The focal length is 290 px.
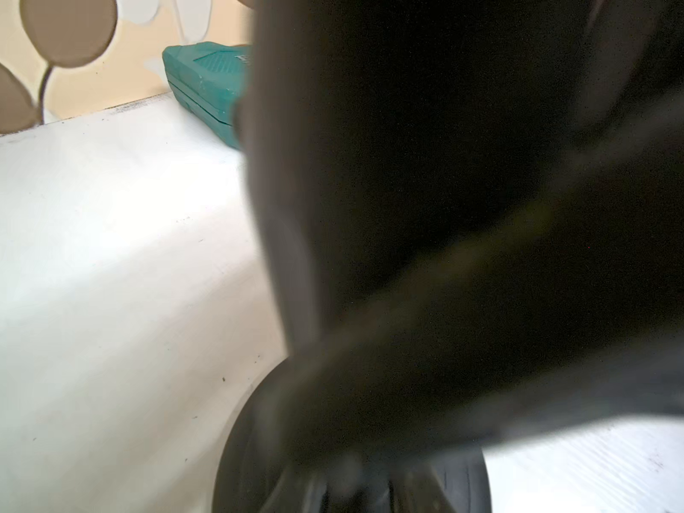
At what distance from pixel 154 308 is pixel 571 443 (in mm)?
241

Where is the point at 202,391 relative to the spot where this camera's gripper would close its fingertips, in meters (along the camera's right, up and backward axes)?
(-0.077, -0.014, -0.056)

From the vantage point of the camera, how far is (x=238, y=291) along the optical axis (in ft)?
0.632

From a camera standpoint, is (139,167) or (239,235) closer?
(239,235)

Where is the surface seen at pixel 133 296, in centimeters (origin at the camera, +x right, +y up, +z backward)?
(-13.0, -2.3, -19.0)

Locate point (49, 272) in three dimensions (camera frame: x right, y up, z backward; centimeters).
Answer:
(-19.1, -1.0, -20.2)

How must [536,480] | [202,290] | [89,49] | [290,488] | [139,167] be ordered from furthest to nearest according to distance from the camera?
[89,49], [139,167], [202,290], [536,480], [290,488]

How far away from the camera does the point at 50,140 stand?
31.4 cm

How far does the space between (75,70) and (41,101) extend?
0.049 meters

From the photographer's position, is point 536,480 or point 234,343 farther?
point 234,343

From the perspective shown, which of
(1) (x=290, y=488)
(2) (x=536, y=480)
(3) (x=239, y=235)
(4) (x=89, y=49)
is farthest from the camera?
(4) (x=89, y=49)

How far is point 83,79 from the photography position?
0.366 m

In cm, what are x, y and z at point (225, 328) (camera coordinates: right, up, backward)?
(-6.9, -4.0, -17.5)

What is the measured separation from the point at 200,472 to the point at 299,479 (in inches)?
3.66

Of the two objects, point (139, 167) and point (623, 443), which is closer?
point (623, 443)

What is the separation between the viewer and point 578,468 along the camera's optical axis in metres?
0.128

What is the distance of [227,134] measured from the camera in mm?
302

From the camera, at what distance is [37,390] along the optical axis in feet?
0.500

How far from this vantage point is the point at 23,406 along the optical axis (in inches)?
5.80

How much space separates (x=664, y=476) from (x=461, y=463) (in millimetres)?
101

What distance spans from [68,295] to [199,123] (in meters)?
0.237

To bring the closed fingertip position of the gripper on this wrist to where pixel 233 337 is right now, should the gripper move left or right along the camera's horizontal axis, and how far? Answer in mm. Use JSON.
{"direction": "left", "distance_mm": 69}

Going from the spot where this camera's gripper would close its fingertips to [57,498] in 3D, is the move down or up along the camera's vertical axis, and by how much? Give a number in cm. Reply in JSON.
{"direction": "down", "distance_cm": 4.2}

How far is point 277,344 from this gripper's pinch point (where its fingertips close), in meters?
0.086

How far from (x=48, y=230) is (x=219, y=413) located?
0.199 m

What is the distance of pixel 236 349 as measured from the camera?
167 mm

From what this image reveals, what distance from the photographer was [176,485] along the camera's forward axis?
0.126 meters
